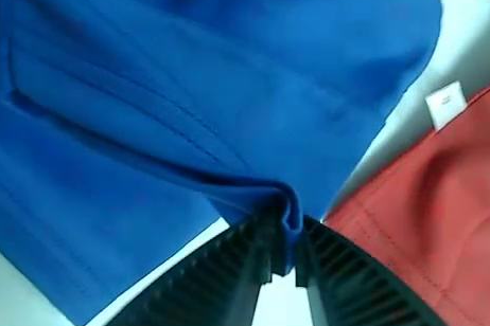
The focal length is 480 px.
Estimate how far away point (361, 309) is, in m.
0.09
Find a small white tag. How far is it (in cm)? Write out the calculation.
Location: (445, 103)
Endpoints: (430, 113), (464, 97)
Span in the image = sqrt((464 - 430)^2 + (113 - 97)^2) = 38 px
Actual span ≈ 1.5 cm
Distance from the camera = focal length * actual span / span in the image = 480 * 1.5 / 38 = 18.9 cm
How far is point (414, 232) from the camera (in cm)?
20.5
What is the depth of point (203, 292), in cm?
9.9
